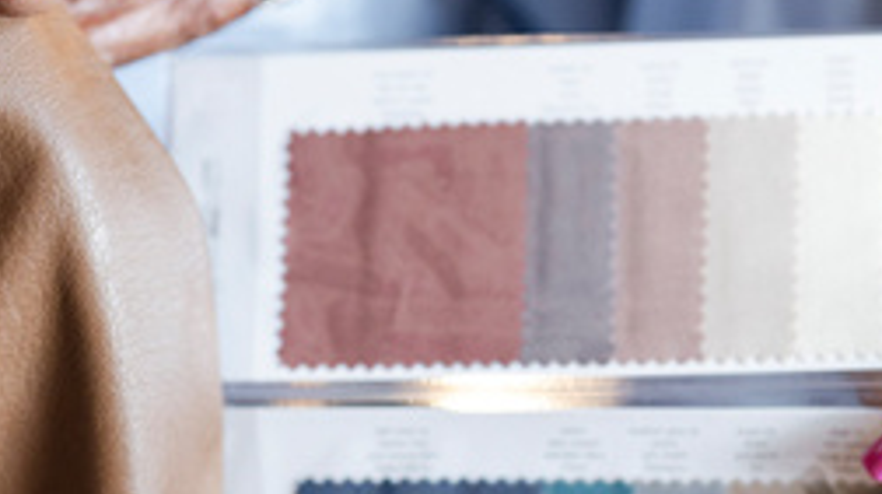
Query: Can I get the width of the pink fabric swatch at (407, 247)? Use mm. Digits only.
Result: 53
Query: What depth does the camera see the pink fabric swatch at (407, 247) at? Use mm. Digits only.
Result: 390
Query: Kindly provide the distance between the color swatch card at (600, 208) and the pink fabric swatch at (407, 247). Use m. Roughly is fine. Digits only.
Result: 0.04
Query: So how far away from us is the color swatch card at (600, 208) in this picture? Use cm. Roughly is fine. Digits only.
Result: 38
